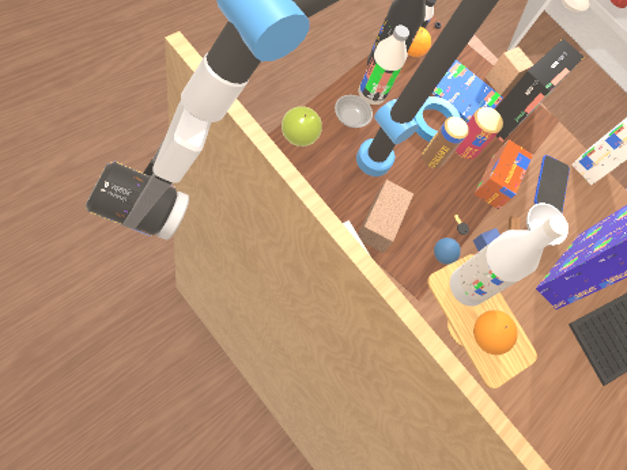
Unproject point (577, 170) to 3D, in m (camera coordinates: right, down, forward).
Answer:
(0.635, -0.153, 1.269)

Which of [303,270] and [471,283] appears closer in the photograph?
[303,270]

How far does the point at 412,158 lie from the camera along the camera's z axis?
1189 mm

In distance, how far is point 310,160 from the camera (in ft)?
3.733

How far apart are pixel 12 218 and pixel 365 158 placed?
1028 mm

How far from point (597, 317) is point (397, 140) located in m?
0.564

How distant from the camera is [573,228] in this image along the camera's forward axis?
3.954ft

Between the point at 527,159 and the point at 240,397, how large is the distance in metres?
0.953

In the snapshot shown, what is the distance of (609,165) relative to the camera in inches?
46.74

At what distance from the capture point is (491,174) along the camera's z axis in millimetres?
1121

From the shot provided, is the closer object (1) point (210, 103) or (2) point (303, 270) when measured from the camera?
(1) point (210, 103)

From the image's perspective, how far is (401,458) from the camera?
2.857 feet

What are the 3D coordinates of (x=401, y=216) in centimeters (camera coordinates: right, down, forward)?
(17.0, -3.5, 105.7)

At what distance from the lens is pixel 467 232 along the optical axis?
1.142 metres

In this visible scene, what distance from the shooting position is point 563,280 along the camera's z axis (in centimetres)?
104.7

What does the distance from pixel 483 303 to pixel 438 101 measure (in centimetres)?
48.4
